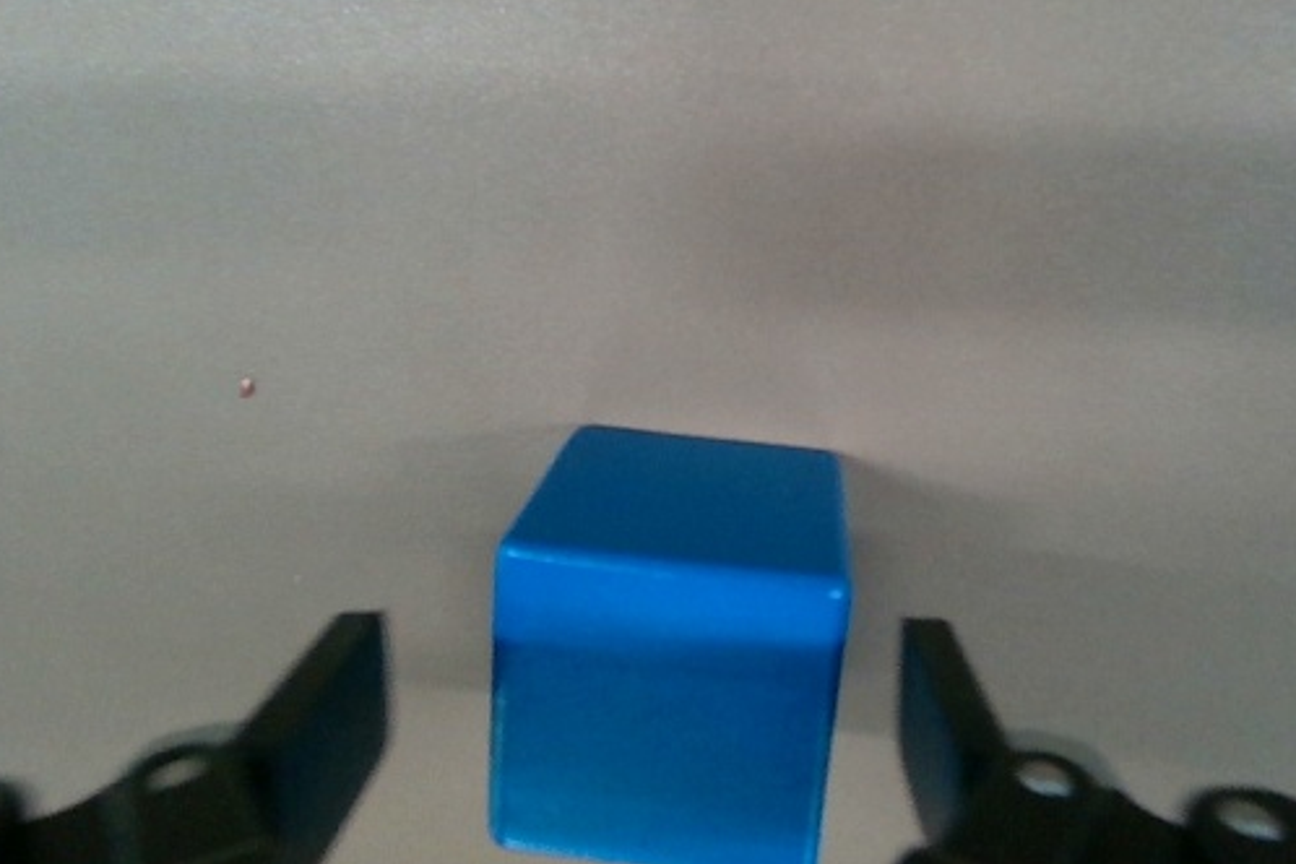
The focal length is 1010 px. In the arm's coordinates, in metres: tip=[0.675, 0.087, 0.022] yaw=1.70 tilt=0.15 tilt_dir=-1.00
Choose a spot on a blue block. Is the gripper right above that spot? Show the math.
Blue block: at (670, 649)
Going straight down, the gripper lands at: (653, 654)
Offset right in the picture ≈ 0.008 m
Offset up in the picture ≈ 0.017 m
Picture right, in the arm's axes = (cos(yaw), sin(yaw)) = (cos(1.70), sin(1.70)) = (-0.129, 0.992)
Picture up, in the arm's axes = (-sin(yaw), cos(yaw)) = (-0.992, -0.129)
Move = offset right × picture right + offset up × picture up = 0.008 × (-0.129, 0.992) + 0.017 × (-0.992, -0.129) = (-0.018, 0.006) m
New position = tip + move = (0.675, 0.087) + (-0.018, 0.006) = (0.657, 0.093) m
Length of the move = √((-0.018)² + 0.006²) = 0.019 m
Lined up (within 0.02 m)? 0.019 < 0.02, so yes
